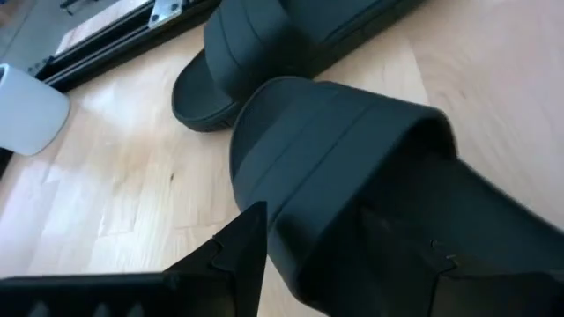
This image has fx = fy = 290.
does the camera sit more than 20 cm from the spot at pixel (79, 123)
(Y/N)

Y

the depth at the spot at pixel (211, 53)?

20.6 cm

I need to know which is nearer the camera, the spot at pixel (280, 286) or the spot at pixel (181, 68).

the spot at pixel (280, 286)

